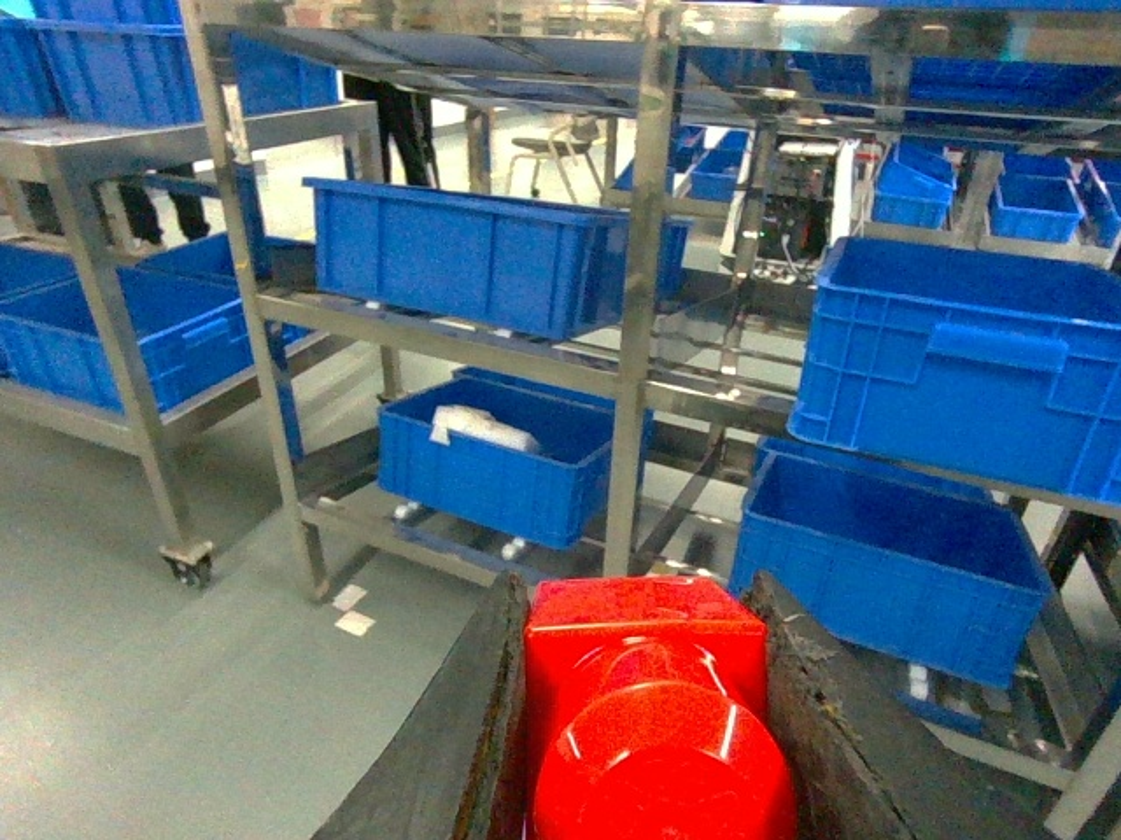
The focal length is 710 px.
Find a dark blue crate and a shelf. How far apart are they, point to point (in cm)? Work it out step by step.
Dark blue crate: at (493, 254), depth ≈ 98.7 cm
Shelf: at (634, 282), depth ≈ 84.4 cm
Gap across the image ≈ 19.8 cm
Depth gap = 98.7 − 84.4 = 14.3 cm
Distance = √(gap across the image² + depth gap²) = √(19.8² + 14.3²) = 24.4 cm
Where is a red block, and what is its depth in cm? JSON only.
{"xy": [647, 709], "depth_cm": 7.1}
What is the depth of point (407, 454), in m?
1.316
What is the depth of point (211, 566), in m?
1.522
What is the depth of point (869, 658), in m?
1.169
